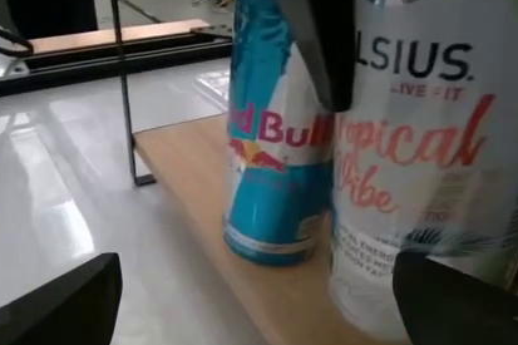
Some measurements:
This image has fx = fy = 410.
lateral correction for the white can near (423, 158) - 1.5 inches right
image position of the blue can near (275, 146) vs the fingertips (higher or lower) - Higher
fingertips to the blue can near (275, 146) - 2.7 inches
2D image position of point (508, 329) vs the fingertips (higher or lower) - Lower
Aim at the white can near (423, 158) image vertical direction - Up
